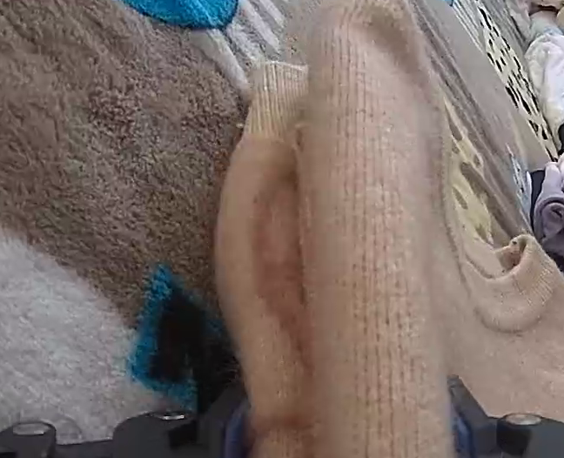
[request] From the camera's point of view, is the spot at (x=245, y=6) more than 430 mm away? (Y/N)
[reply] N.
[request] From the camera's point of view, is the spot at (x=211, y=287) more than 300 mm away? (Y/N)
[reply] N.
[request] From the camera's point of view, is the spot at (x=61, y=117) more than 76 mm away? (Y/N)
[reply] Y.
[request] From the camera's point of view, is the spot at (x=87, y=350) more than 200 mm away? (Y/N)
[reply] N.
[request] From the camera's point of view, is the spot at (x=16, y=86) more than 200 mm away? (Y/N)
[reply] N.
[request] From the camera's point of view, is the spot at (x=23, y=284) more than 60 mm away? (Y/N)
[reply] Y.
